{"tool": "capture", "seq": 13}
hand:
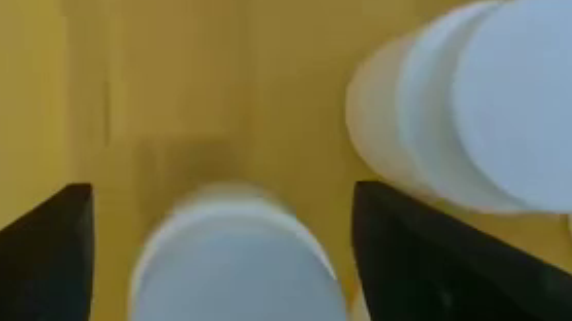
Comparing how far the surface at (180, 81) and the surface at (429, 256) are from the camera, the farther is the surface at (180, 81).
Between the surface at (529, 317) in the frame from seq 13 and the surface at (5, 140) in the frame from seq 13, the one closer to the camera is the surface at (529, 317) in the frame from seq 13.
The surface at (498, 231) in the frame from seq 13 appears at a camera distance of 18 centimeters.
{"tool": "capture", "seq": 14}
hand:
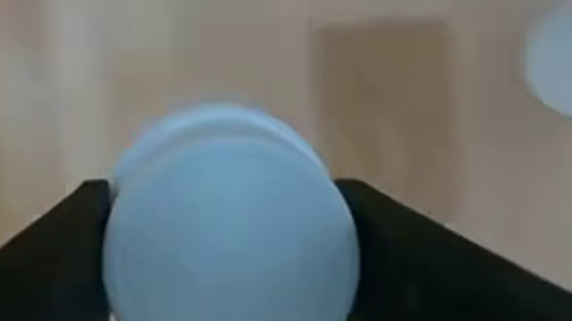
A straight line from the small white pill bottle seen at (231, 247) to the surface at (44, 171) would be 15 centimeters long.
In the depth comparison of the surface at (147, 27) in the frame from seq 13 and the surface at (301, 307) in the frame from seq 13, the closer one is the surface at (301, 307) in the frame from seq 13.
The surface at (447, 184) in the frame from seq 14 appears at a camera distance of 24 centimeters.
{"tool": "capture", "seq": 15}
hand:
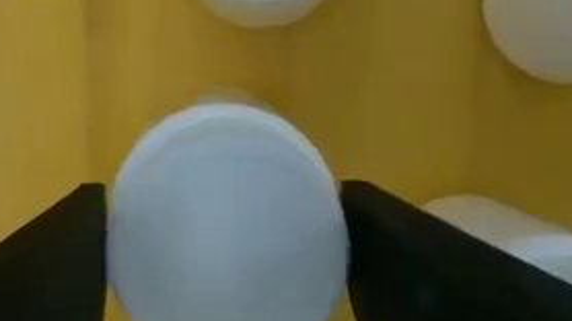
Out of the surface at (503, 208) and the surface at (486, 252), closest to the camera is the surface at (486, 252).
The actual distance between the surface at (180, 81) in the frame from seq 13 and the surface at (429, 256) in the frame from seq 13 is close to 11 centimeters.
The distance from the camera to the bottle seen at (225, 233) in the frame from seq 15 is 10 centimeters.
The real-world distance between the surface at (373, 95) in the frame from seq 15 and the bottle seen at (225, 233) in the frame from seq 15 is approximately 8 centimeters.
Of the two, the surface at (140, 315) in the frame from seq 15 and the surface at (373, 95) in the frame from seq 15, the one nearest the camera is the surface at (140, 315) in the frame from seq 15.
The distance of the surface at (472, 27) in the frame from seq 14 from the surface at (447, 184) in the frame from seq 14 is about 5 centimeters.
